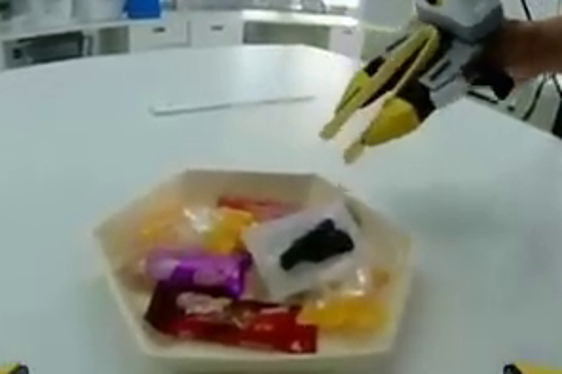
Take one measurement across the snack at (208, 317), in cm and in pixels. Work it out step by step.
Actual size ≈ 9.4 cm
Edges: (148, 307), (315, 336)
Apparent size = sqrt((315 - 148)^2 + (336 - 307)^2) = 169 px
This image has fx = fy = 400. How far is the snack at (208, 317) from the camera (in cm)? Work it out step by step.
Depth = focal length * actual size / apparent size = 400 * 9.4 / 169 = 22.2 cm
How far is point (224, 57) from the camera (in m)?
1.027
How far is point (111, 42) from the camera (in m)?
2.510
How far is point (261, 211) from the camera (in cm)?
31.2
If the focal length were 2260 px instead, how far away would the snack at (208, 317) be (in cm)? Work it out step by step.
Depth = focal length * actual size / apparent size = 2260 * 9.4 / 169 = 125.7 cm
